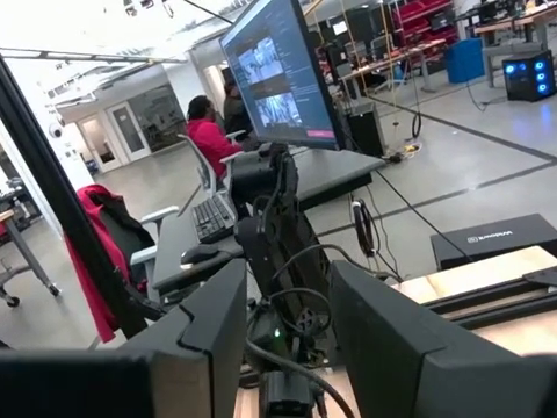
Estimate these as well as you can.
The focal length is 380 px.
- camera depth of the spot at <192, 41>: 5.2 m.
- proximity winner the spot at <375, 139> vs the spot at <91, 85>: The spot at <375, 139>.
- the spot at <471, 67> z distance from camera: 5.8 m.
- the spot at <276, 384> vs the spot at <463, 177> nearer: The spot at <276, 384>.
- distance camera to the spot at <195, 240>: 1.3 m.
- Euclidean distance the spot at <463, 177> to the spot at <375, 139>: 1.2 m.
